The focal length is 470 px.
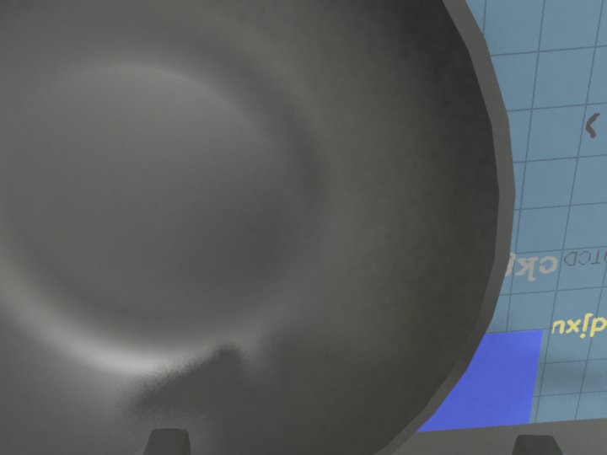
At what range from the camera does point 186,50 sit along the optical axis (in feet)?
0.345

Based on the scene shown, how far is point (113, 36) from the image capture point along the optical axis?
0.340ft

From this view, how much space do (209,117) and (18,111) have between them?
4.5cm

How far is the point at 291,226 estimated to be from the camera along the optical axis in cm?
12.3

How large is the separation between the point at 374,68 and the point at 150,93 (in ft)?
0.172

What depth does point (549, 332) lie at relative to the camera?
143mm

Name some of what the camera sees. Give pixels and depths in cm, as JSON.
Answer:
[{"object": "bowl", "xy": [244, 222], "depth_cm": 12.2}]

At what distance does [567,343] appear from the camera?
0.145m

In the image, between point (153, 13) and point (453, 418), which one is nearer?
point (153, 13)

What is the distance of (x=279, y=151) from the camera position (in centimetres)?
11.5

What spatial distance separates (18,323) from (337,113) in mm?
104

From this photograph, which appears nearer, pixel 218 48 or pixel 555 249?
pixel 218 48

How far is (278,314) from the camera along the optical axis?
0.432 feet

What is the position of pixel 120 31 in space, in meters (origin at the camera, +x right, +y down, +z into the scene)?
(-0.041, -0.044, 0.103)

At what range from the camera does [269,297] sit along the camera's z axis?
131 mm

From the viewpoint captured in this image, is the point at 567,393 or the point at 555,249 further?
the point at 567,393

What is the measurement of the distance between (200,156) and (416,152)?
0.052 meters

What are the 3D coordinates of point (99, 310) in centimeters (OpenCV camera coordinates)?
(-5.8, 2.4, 13.2)
